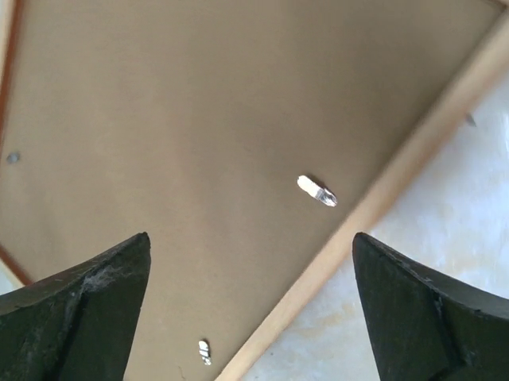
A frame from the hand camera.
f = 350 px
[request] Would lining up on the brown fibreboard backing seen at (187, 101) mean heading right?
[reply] No
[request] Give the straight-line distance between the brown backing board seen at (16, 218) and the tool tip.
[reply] Approx. 33.7 centimetres
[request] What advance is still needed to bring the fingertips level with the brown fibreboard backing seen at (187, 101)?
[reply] Approx. 12.5 centimetres
